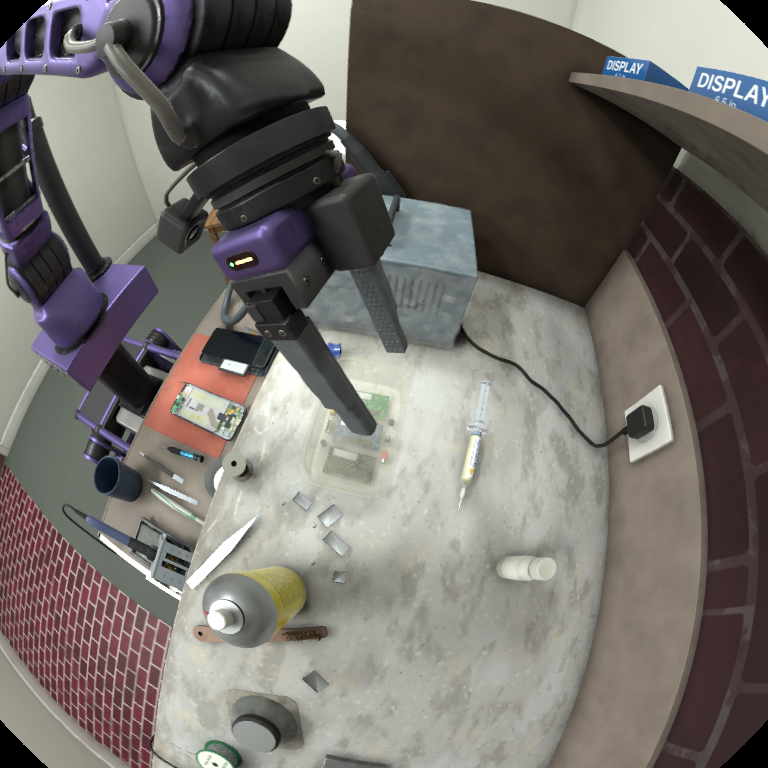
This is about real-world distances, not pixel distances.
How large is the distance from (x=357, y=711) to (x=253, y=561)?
22.7cm

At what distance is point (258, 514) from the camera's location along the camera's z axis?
0.317 metres

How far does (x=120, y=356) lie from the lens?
524 millimetres

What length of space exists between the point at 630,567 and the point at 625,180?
1.909 ft

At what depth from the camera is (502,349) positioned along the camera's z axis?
481 mm

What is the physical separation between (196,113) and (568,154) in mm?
517

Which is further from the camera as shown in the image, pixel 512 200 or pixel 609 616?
pixel 512 200

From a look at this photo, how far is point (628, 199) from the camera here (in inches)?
13.36

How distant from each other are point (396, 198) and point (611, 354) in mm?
444

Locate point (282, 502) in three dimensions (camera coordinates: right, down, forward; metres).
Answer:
(-0.122, 0.142, 0.336)

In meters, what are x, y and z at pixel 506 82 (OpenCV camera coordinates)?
(0.176, -0.433, 0.263)

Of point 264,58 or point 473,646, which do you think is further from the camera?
point 473,646

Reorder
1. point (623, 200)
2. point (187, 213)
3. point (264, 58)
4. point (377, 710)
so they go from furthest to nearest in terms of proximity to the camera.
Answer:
point (623, 200) > point (377, 710) > point (187, 213) > point (264, 58)

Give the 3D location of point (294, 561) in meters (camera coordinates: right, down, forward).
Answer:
(-0.103, 0.205, 0.304)

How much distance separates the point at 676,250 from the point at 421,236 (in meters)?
0.414

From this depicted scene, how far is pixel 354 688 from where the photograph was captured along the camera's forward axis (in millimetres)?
226

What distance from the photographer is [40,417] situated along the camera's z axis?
1.080m

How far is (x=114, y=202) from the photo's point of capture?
1.421 metres

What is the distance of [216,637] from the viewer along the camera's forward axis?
235 mm

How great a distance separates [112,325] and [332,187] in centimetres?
59.9

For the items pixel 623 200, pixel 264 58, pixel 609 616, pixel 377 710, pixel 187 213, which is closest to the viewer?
pixel 264 58

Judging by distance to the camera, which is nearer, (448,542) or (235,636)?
(235,636)

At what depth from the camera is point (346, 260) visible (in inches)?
4.92
